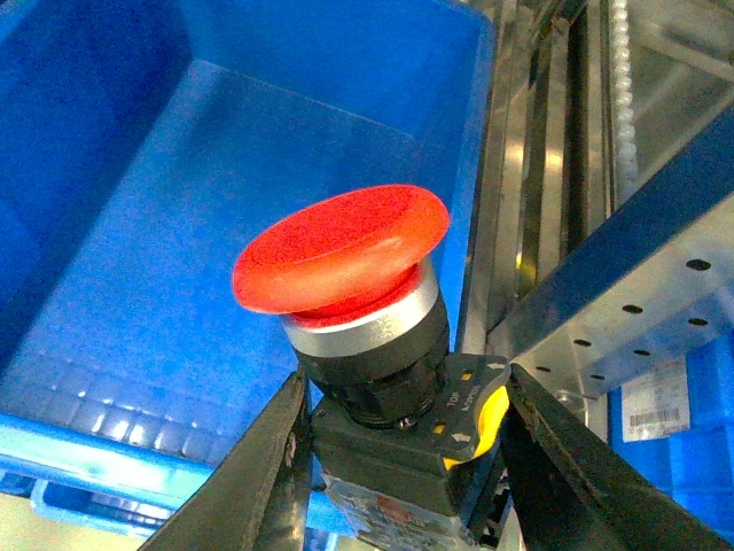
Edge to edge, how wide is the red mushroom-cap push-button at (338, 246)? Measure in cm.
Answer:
About 3.3 centimetres.
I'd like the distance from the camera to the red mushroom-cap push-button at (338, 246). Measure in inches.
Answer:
Maybe 2.7 inches.
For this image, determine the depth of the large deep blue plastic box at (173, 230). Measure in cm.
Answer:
That's 43.2 centimetres.
